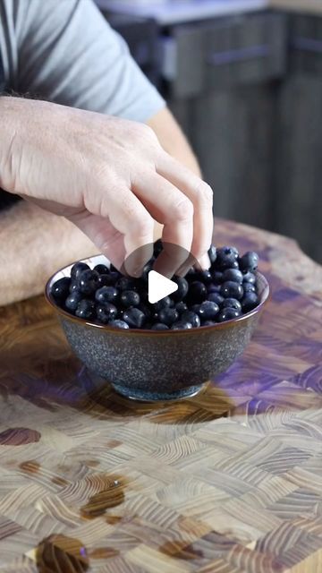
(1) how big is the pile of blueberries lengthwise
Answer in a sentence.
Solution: The estimate for the length of the pile of blueberries is 13.9 centimeters.
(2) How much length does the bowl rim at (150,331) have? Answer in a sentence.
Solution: The true length of the bowl rim at (150,331), not its pixel size, is 14.4 centimeters.
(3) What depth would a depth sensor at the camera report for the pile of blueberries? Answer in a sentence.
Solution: Relative to the camera, the pile of blueberries sits at a depth of 97.5 centimeters.
